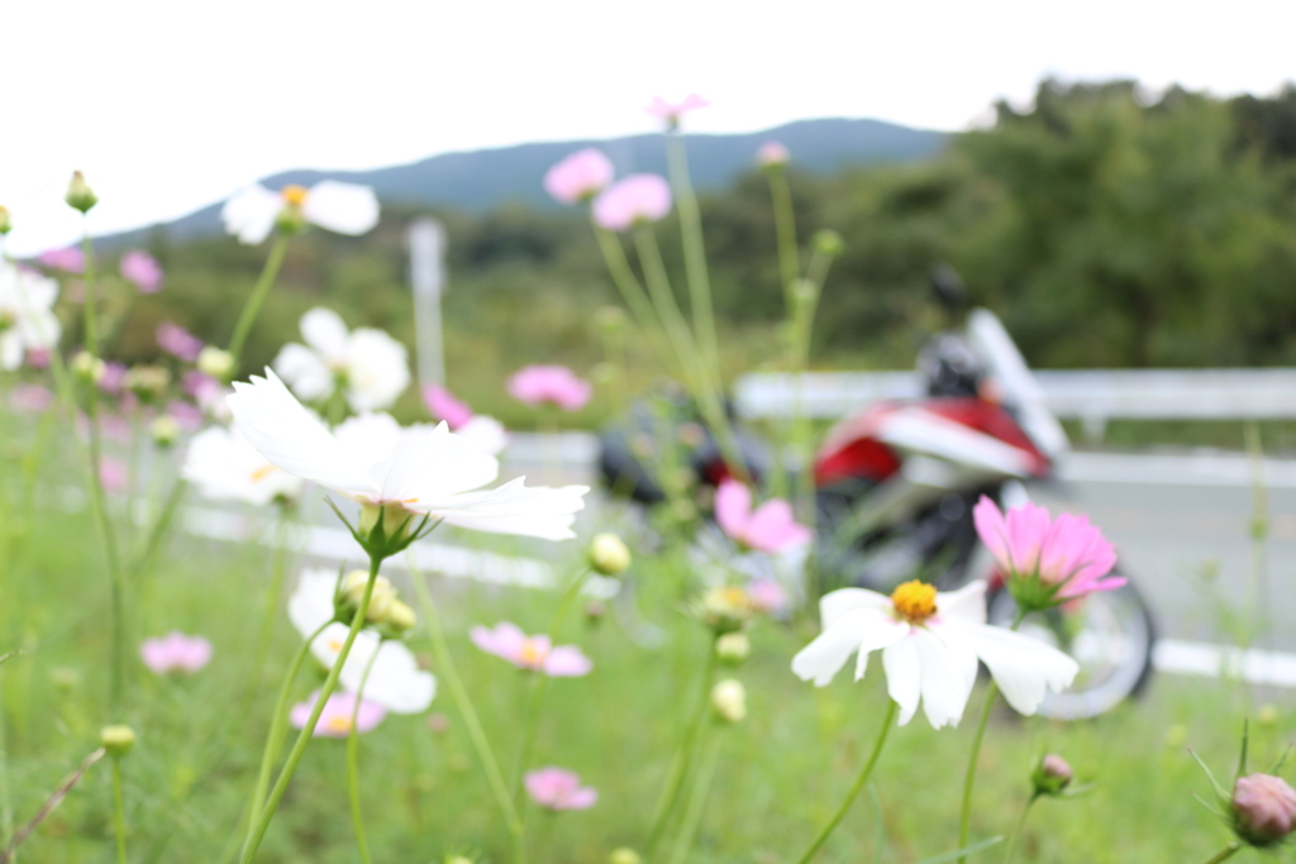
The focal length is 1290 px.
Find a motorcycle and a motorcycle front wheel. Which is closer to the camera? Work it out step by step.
Motorcycle: at (930, 496), depth: about 441.2 cm
Motorcycle front wheel: at (1092, 647), depth: about 380.2 cm
Comparison: 380.2 < 441.2
Answer: motorcycle front wheel
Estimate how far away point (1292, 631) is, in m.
4.88
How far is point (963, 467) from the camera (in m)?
4.25
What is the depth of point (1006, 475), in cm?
423.8
